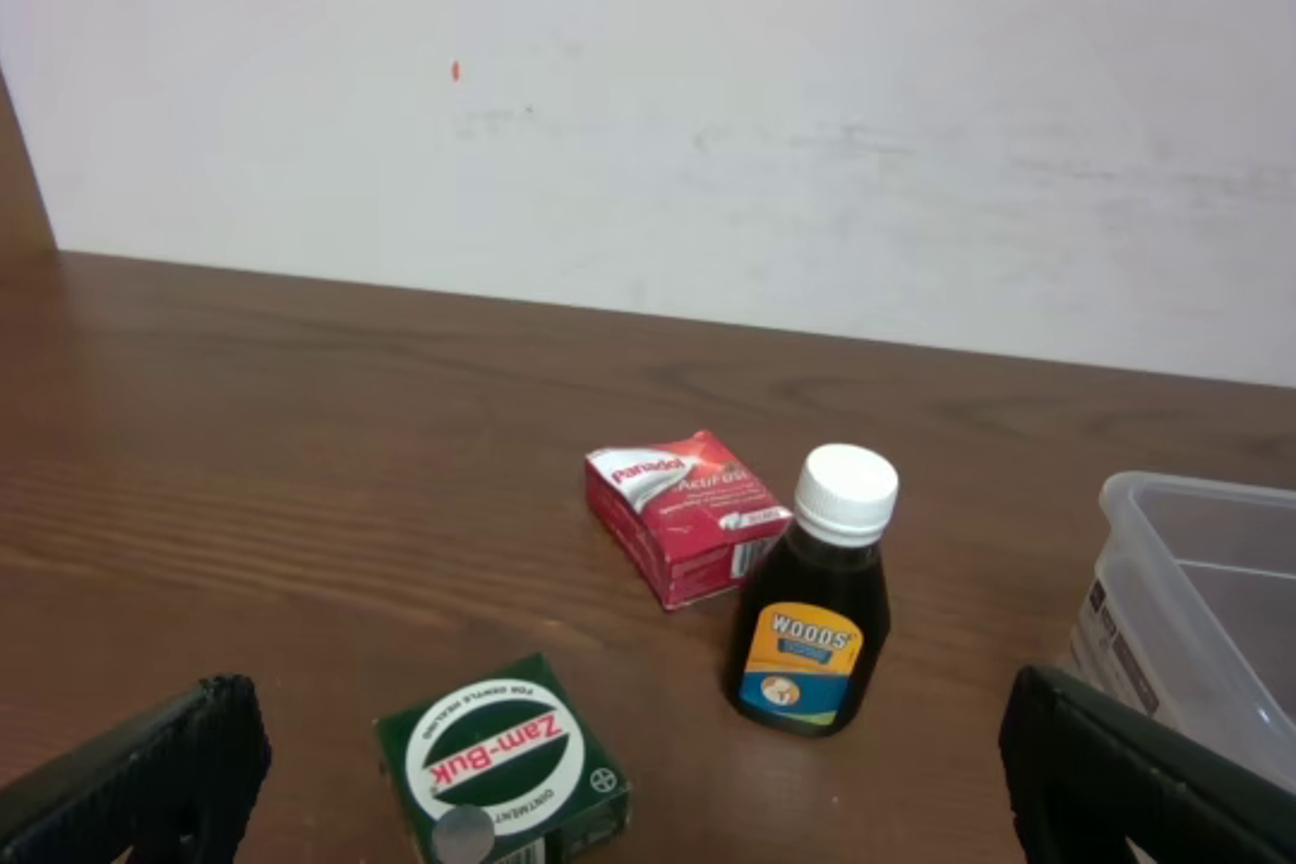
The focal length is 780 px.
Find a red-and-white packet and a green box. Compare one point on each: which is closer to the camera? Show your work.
Red-and-white packet: pixel (692, 514), depth ≈ 34.3 cm
Green box: pixel (490, 747), depth ≈ 24.7 cm
Comparison: 24.7 < 34.3
Closer to the camera: green box
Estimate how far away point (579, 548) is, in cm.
37.3
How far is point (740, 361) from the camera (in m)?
0.56
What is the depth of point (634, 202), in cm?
57.1
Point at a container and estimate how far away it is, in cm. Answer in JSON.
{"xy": [1215, 644], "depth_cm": 20.6}
